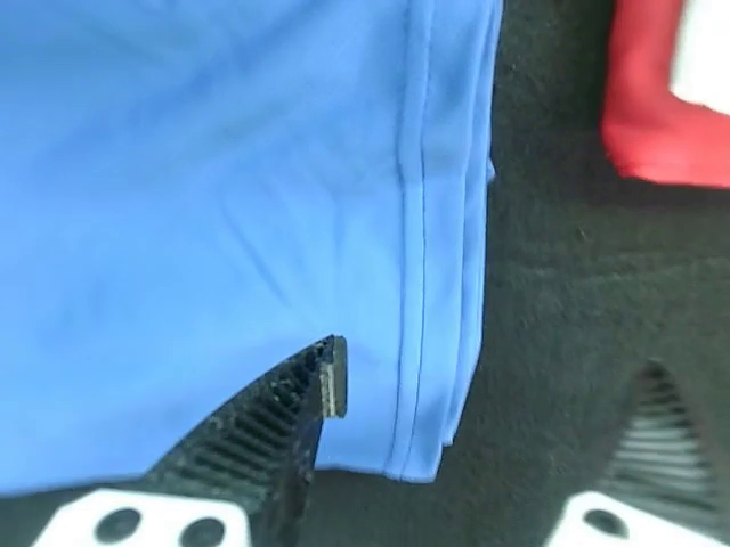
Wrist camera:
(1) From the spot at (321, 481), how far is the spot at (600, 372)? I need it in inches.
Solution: roughly 4.5 in
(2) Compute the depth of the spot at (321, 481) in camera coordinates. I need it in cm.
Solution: The camera is 20.7 cm from the spot at (321, 481).
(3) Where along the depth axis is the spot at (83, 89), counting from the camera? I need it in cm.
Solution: Approximately 15.4 cm.
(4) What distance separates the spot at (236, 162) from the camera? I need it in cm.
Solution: 15.7 cm, roughly.
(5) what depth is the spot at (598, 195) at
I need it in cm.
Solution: 15.9 cm or so.
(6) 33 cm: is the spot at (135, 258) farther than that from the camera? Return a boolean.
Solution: false
